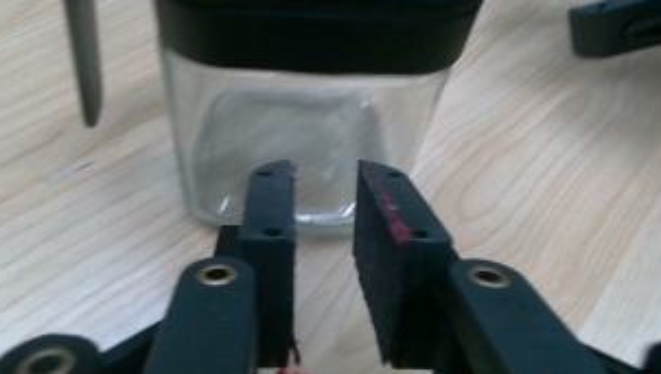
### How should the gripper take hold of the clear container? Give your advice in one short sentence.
Open the jaws wide enough first, then close them gently and evenly, as the container may be glass and could slip or break.

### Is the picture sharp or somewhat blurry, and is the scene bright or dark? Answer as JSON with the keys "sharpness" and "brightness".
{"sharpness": "somewhat blurry", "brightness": "bright"}

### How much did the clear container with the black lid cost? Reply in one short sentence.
The photo doesn't show what the container cost, so I can't tell.

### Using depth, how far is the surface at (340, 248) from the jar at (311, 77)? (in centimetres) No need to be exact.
7

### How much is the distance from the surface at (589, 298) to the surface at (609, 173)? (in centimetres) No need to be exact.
6

